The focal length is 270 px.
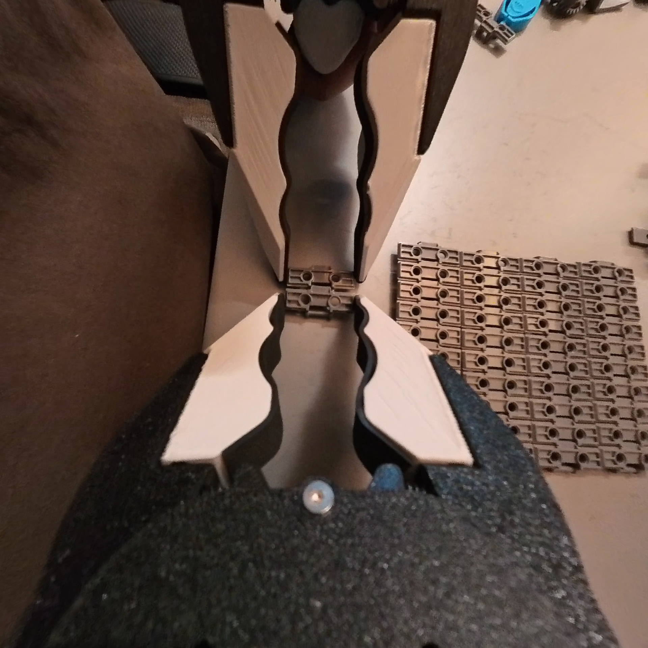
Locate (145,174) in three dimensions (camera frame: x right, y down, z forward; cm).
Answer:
(-9.1, -7.6, 13.9)

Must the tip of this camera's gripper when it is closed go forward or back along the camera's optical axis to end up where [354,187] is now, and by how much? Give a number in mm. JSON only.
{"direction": "forward", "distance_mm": 21}

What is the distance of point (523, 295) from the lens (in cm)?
16.3

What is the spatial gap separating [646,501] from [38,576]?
0.289m

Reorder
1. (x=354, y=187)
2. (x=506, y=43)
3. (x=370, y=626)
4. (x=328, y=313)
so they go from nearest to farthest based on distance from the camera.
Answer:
(x=370, y=626) → (x=328, y=313) → (x=354, y=187) → (x=506, y=43)

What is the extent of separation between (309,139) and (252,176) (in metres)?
0.086

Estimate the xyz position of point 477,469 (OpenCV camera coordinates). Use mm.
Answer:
(34, 33, 61)

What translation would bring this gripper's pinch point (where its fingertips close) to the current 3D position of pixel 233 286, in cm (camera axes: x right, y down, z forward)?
(-5.2, -0.7, 0.2)

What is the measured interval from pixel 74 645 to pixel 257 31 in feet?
0.506

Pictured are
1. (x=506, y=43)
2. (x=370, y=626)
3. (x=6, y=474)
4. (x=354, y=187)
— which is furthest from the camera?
(x=506, y=43)

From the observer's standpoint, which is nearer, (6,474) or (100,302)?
(6,474)

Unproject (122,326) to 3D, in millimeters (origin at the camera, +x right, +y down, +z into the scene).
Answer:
(-91, 1, 122)

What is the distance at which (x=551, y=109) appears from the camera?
20.0cm

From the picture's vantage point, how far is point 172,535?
0.047m

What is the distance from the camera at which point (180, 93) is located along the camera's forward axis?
0.262 meters

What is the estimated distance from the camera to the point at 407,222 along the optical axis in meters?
0.172

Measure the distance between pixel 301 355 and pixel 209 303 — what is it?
0.060m

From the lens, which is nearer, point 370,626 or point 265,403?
point 370,626

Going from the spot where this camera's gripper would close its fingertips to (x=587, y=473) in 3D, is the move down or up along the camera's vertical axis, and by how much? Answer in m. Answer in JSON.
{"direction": "down", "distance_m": 0.099}

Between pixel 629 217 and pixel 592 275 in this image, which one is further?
pixel 629 217

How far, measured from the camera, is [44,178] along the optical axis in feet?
0.355

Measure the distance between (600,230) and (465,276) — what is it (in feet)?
0.368

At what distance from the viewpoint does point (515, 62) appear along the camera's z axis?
0.205 m

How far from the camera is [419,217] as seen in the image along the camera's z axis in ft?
0.571

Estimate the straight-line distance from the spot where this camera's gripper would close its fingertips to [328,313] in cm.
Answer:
0.9

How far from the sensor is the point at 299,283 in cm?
15.4

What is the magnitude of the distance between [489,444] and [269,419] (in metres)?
0.054
